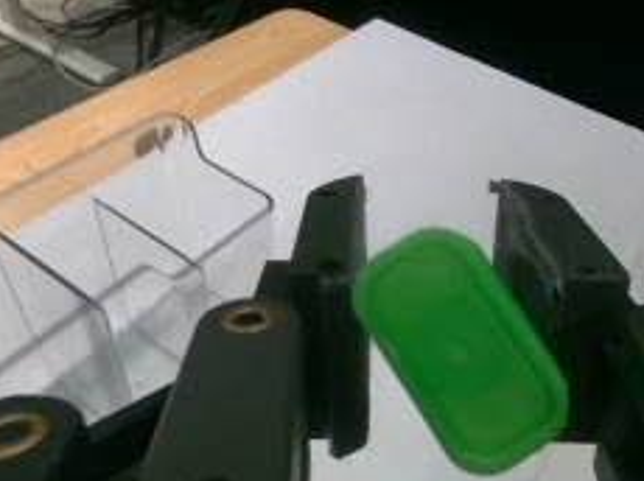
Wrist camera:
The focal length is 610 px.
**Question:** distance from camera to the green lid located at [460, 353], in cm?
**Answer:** 8.0 cm

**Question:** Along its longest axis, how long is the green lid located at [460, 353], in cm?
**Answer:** 3.3 cm

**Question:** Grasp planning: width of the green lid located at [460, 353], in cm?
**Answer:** 1.9 cm

